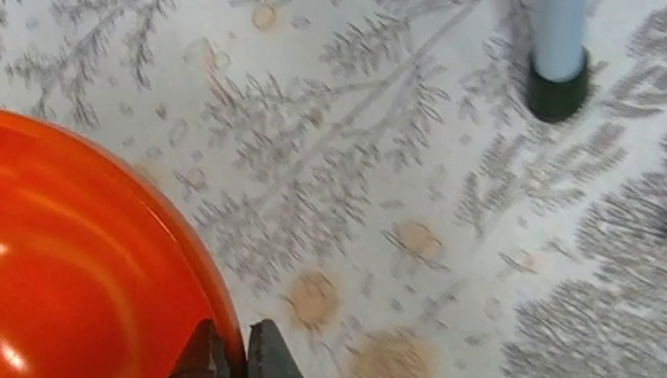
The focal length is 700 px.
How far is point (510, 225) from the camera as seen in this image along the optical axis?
25.0cm

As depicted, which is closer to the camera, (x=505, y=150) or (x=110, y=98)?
(x=505, y=150)

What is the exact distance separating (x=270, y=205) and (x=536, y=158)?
9.4 cm

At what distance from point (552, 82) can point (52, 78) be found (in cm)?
18.8

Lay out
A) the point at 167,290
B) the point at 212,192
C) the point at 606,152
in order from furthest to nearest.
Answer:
the point at 212,192
the point at 606,152
the point at 167,290

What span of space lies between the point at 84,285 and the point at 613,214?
0.577 ft

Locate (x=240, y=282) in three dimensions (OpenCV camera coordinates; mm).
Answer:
(-37, 36, 266)

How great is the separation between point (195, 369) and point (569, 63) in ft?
0.501

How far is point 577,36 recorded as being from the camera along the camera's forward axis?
20.4 centimetres

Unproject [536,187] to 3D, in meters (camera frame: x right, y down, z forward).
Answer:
(0.068, 0.000, 0.248)

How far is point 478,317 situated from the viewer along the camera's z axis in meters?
0.252

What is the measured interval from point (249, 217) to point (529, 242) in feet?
0.329

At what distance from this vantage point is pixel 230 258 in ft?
0.872

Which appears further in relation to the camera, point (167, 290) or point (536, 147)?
point (536, 147)

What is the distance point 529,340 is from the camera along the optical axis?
25.0cm

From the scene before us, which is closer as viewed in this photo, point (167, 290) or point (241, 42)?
point (167, 290)

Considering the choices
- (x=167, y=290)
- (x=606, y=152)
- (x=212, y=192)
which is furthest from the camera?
(x=212, y=192)

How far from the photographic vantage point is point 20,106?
0.913 ft

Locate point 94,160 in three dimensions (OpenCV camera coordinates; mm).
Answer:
(-45, -5, 127)

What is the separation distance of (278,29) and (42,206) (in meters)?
0.138

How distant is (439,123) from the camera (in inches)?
9.93

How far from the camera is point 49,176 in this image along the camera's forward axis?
0.456ft

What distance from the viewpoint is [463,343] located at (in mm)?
253
